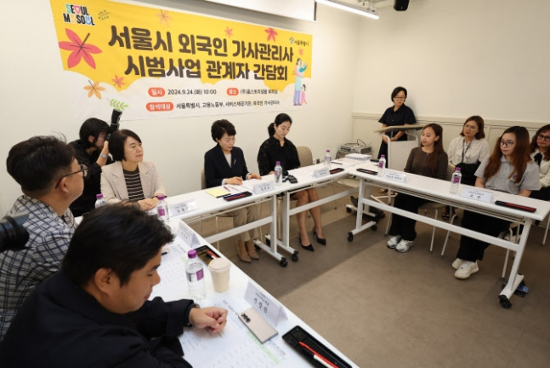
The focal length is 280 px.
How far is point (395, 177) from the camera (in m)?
2.688
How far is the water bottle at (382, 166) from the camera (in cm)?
288.5
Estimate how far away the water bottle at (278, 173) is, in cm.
250.0
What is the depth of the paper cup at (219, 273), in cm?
113.9
